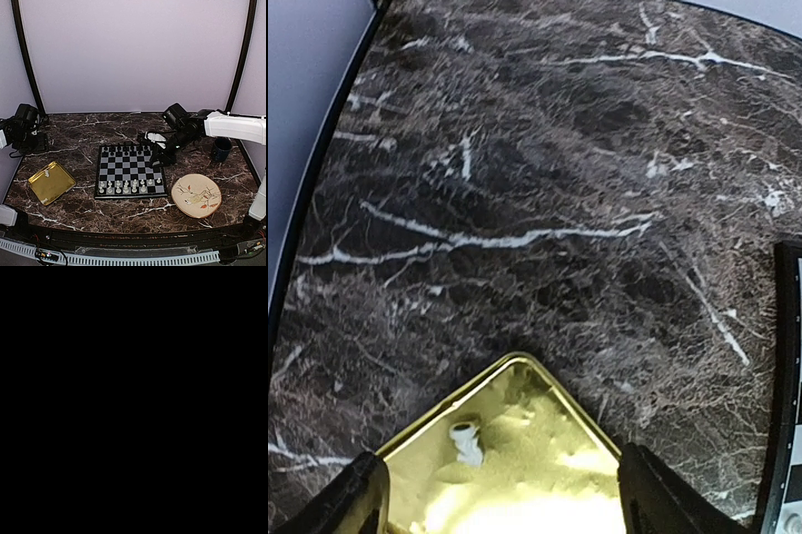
As far as I can tell, the surface at (642, 126) is 301 mm from the camera.
The z-distance from the camera to the gold tray at (527, 489) is 232 mm.
The depth of the surface at (755, 355) is 257 mm.
As far as I can tell, the surface at (667, 283) is 270 mm from the camera.
